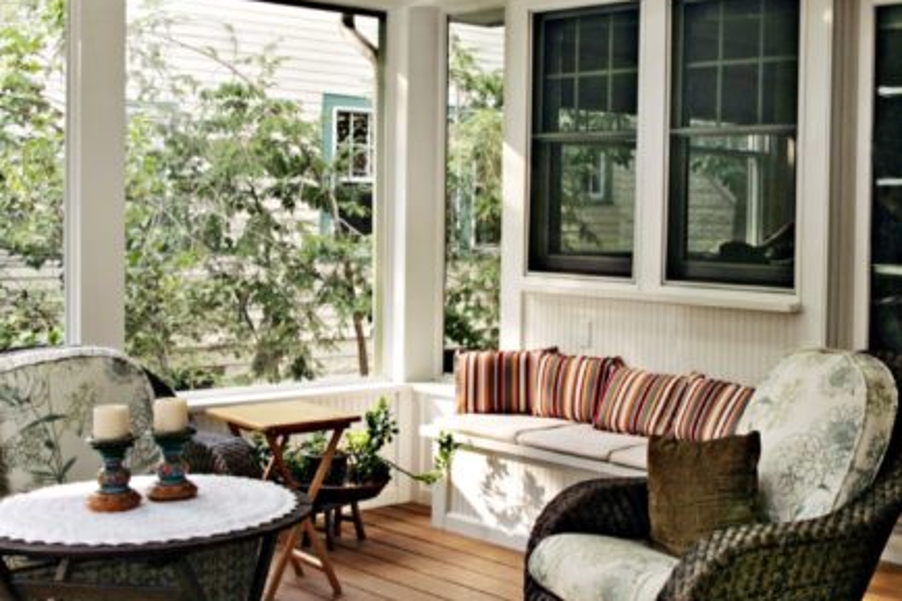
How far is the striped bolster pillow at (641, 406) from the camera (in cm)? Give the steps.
Edges: (601, 397), (677, 409)
Physical span ≈ 31.1 cm
Apparent span = sqrt((677 - 601)^2 + (409 - 397)^2) = 77 px
Focal length ≈ 1380 px
Depth = focal length * physical span / apparent span = 1380 * 31.1 / 77 = 557.4 cm
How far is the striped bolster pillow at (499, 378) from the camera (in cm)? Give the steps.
Edges: (454, 382), (533, 382)
Physical span ≈ 34.2 cm
Apparent span = 533 - 454 = 79 px
Depth = focal length * physical span / apparent span = 1380 * 34.2 / 79 = 597.4 cm
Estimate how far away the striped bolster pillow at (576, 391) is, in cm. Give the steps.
Edges: (534, 365), (621, 365)
Physical span ≈ 36.6 cm
Apparent span = 621 - 534 = 87 px
Depth = focal length * physical span / apparent span = 1380 * 36.6 / 87 = 580.6 cm
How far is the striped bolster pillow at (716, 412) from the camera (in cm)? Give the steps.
Edges: (716, 378), (694, 441)
Physical span ≈ 25.4 cm
Apparent span = sqrt((716 - 694)^2 + (441 - 378)^2) = 67 px
Depth = focal length * physical span / apparent span = 1380 * 25.4 / 67 = 523.2 cm
